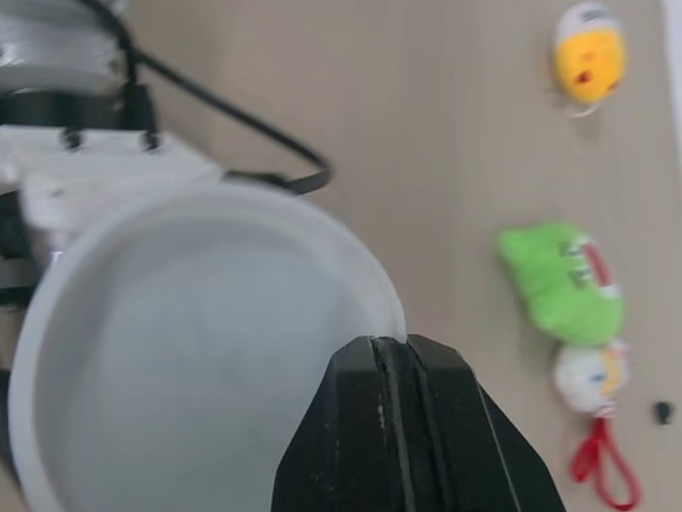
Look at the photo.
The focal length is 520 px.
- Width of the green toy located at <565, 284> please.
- Around 6.5cm across.
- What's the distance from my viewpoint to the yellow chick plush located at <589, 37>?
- 46.1cm or so.
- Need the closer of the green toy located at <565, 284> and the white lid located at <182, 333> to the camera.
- The white lid, I think.
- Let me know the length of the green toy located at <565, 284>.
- About 9.6cm.
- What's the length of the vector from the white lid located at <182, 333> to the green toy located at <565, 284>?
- 32.1cm
